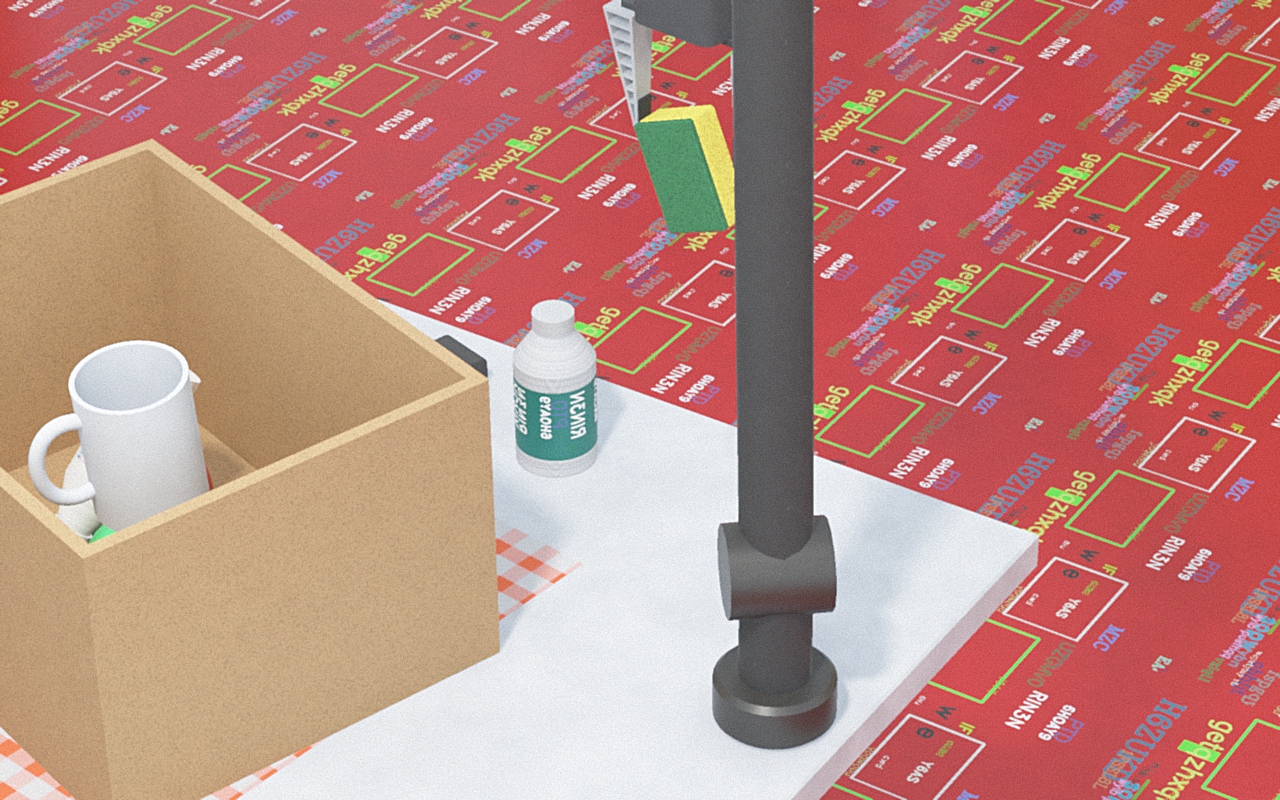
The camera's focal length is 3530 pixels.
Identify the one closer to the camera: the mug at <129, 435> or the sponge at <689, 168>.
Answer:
the mug
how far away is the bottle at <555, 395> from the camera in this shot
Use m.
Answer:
2.50 meters
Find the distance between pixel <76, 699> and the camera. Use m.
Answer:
2.18 meters
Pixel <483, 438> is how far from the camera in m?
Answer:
2.27 meters
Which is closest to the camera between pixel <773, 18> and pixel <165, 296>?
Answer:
pixel <773, 18>
